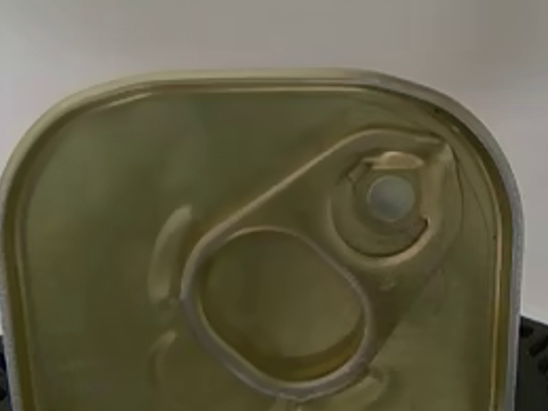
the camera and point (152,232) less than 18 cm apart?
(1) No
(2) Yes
2
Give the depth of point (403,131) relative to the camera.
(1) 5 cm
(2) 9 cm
2
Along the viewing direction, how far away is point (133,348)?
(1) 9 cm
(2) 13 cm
1
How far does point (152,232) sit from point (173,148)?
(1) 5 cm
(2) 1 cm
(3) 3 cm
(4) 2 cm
2
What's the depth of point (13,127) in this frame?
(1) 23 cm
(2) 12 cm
1
